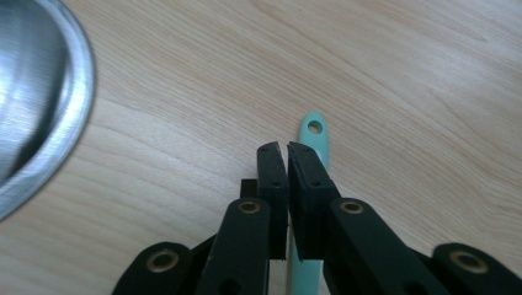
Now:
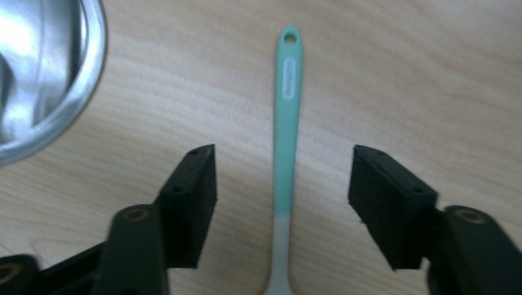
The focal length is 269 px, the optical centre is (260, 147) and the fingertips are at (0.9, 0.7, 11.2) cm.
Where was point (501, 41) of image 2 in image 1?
out of view
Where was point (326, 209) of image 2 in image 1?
out of view
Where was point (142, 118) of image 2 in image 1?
[117, 209]
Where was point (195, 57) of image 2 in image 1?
[198, 137]
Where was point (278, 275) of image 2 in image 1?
out of view
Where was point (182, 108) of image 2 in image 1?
[175, 199]
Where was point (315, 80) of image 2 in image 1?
[343, 178]
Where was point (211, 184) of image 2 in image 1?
out of view
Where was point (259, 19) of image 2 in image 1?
[277, 102]
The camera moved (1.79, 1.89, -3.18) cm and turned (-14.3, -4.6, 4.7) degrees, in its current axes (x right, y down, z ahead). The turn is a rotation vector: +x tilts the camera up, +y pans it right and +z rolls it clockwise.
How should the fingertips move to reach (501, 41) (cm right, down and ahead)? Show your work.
Match in image 1: out of view, so can't triangulate
Estimated depth ≈ 16.5 cm
Right of the camera ≈ 14.9 cm
Down from the camera ≈ -6.6 cm
From the fingertips = (right, down, depth) - fingertips = (14.9, -6.6, 16.5) - (0.9, 0.7, 11.2) = (14.0, -7.3, 5.3) cm
Would closing now pinch that exact spot? no
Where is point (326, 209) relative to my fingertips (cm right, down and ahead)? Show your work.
Match in image 1: out of view, so can't triangulate
Estimated depth ≈ 15.5 cm
Right of the camera = (x - centre x) × depth / focal length = (326 - 260) × 15.5 / 269 = 3.8 cm
Down from the camera = (y - centre y) × depth / focal length = (209 - 147) × 15.5 / 269 = 3.6 cm
From the fingertips = (right, down, depth) - fingertips = (3.8, 3.6, 15.5) - (0.9, 0.7, 11.2) = (2.9, 2.9, 4.3) cm
Would closing now pinch that exact spot? no
